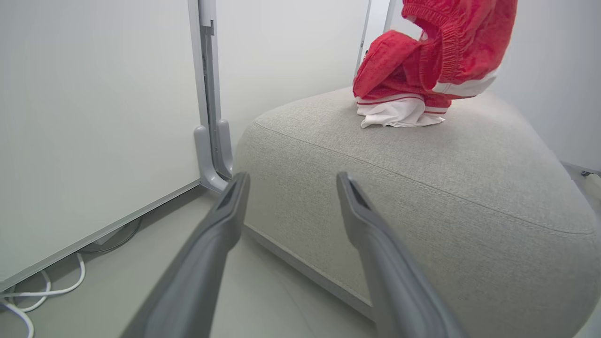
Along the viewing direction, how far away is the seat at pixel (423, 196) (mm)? 275 mm
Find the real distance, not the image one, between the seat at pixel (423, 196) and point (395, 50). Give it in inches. 8.2 in
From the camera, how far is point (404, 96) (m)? 0.375 m
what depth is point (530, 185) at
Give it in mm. 262 mm
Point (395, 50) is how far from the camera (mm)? 324 mm
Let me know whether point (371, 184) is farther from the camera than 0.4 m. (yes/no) no
